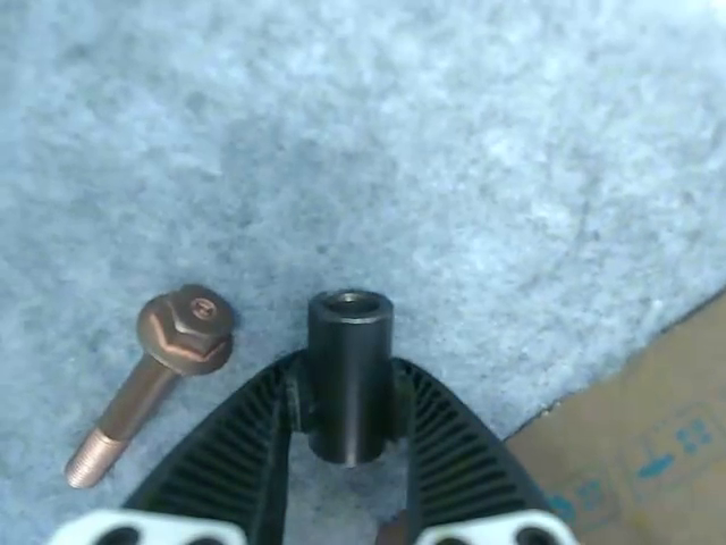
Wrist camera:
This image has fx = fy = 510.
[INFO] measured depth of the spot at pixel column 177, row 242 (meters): 0.109
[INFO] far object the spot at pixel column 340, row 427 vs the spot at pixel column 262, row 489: spot at pixel column 340, row 427
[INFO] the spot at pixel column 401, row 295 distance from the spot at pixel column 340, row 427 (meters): 0.031
